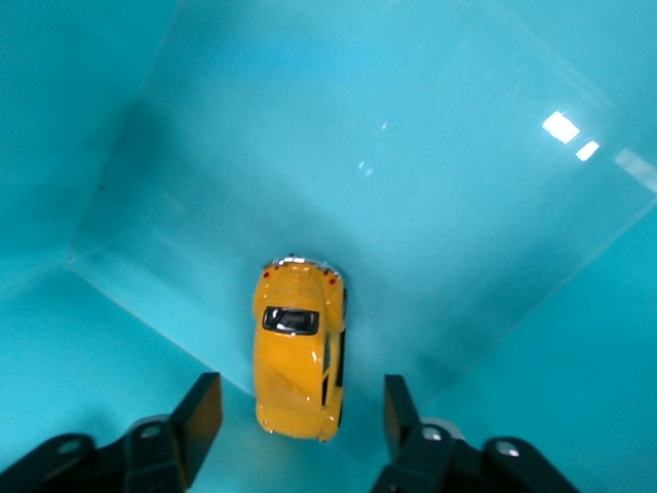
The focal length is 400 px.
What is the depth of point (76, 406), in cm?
18.2
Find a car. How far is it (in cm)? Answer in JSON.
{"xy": [299, 350], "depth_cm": 19.4}
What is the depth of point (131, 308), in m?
0.242
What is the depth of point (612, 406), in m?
0.141
